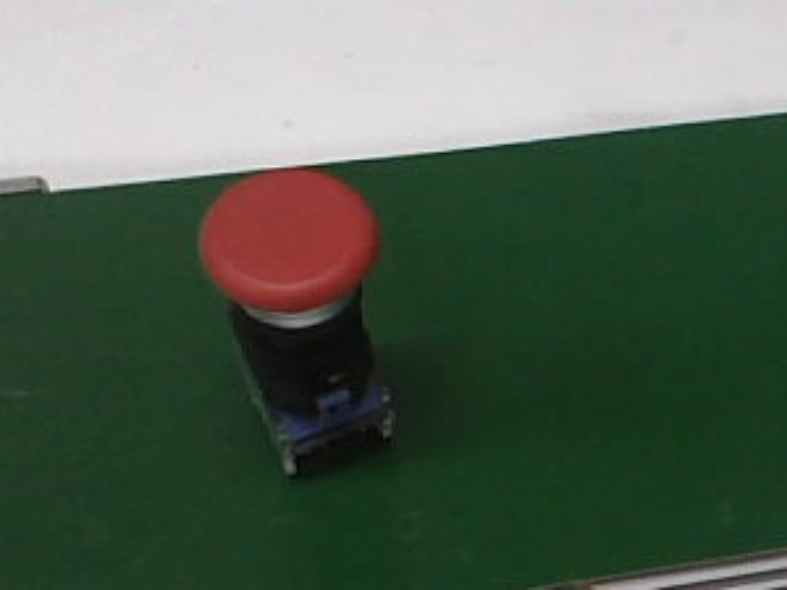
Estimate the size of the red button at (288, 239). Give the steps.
Real size ≈ 3.6 cm
Endpoints: (200, 239), (376, 239)
Apparent size = 376 - 200 = 176 px
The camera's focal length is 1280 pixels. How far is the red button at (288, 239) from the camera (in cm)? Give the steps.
Depth = focal length * real size / apparent size = 1280 * 3.6 / 176 = 26.2 cm
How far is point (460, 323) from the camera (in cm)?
36.0
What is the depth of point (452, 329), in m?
0.359
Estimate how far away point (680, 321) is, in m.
0.365
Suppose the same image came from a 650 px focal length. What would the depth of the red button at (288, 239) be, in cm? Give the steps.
Depth = focal length * real size / apparent size = 650 * 3.6 / 176 = 13.3 cm
